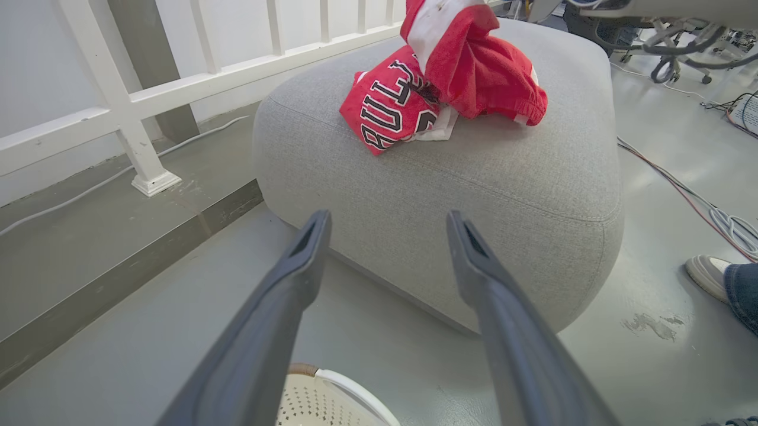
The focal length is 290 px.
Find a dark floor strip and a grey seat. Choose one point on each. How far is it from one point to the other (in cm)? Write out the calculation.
Dark floor strip: at (119, 295), depth: about 48.4 cm
Grey seat: at (533, 171), depth: about 32.3 cm
Offset in the image plane: about 65.8 cm
Depth offset = 48.4 - 32.3 = 16.1 cm
Straight-line distance = sqrt(offset in the image plane^2 + depth offset^2) = sqrt(65.8^2 + 16.1^2) = 67.7 cm
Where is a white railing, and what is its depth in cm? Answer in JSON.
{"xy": [119, 107], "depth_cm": 49.4}
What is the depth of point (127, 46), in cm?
64.7
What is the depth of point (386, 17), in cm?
109.3
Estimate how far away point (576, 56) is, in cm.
62.8
